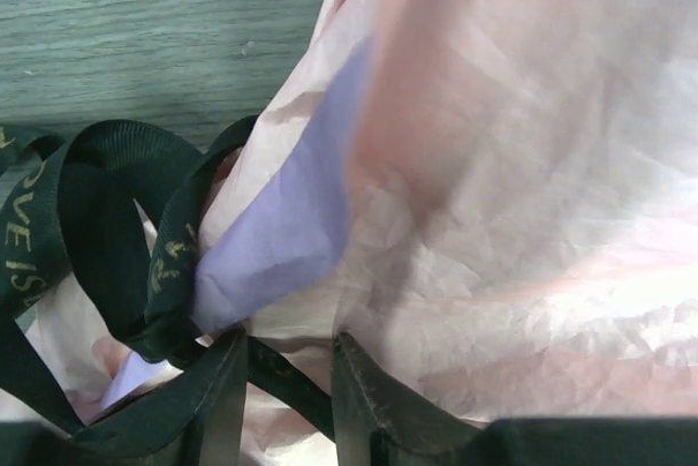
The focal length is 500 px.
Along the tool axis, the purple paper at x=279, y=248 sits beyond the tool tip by 0.2 in.
